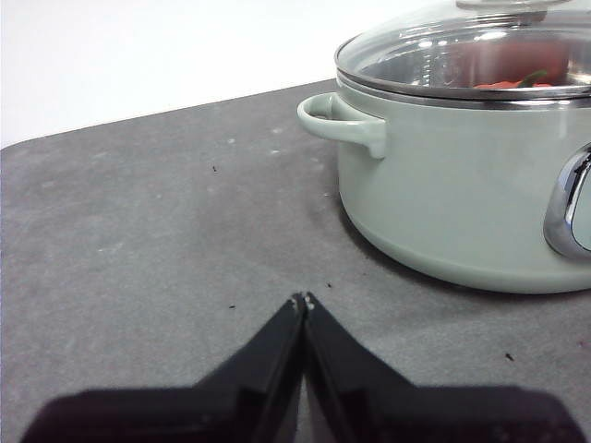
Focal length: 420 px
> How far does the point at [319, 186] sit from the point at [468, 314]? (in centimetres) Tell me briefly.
roughly 21.3 centimetres
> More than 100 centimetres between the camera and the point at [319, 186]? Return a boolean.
false
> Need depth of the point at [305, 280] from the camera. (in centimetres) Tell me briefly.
31.9 centimetres or so.
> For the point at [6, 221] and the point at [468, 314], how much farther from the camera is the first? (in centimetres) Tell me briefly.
About 19.2 centimetres.
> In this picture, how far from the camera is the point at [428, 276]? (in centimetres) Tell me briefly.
About 30.4 centimetres from the camera.
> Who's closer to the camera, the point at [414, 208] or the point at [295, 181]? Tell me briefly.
the point at [414, 208]
